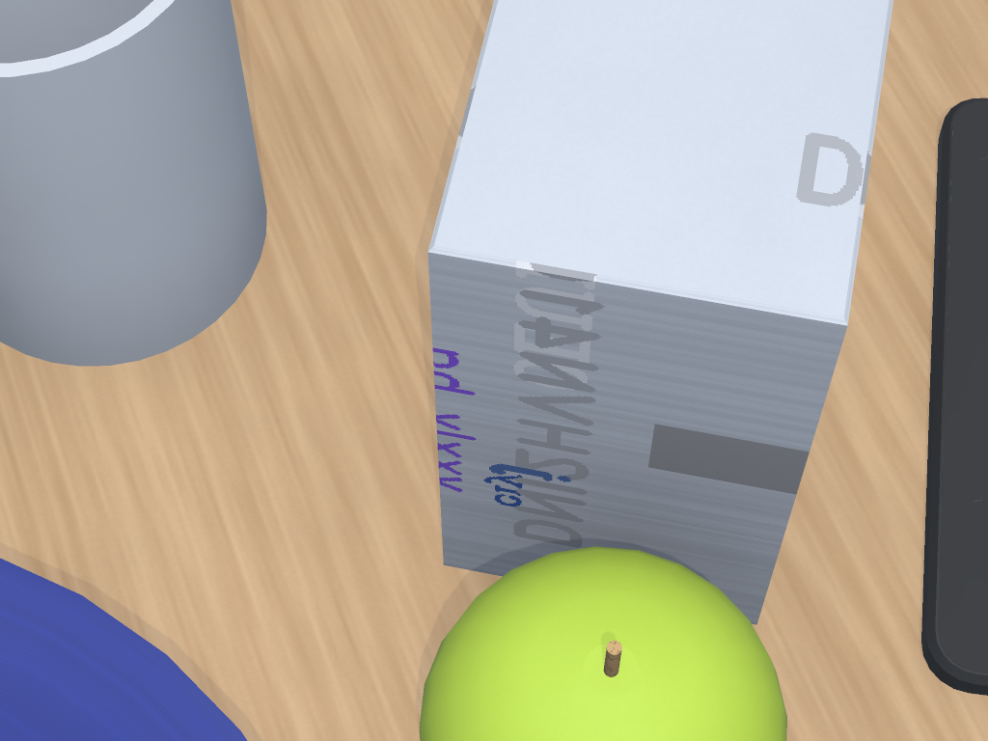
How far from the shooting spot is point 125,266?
1.324 ft

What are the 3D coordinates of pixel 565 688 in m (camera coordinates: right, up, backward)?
(0.012, -0.053, -0.336)

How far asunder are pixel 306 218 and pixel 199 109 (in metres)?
0.073

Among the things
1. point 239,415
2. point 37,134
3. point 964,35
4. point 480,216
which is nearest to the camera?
point 480,216

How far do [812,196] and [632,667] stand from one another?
8.4 centimetres

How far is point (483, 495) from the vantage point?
1.241 feet

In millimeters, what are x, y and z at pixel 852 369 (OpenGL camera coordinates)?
(77, 0, -434)

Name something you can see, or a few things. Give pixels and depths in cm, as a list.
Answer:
- box (648, 276): 30.5 cm

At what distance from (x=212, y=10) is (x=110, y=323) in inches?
3.10

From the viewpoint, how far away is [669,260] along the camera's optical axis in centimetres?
30.6

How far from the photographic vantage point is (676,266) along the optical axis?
306 millimetres

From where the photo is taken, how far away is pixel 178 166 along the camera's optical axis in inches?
15.28

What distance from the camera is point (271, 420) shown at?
1.403 ft

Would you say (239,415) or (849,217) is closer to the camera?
(849,217)

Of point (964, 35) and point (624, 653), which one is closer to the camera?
point (624, 653)

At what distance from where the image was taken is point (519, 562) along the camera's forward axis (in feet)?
1.317

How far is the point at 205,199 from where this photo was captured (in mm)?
404

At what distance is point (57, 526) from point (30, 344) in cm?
4.1
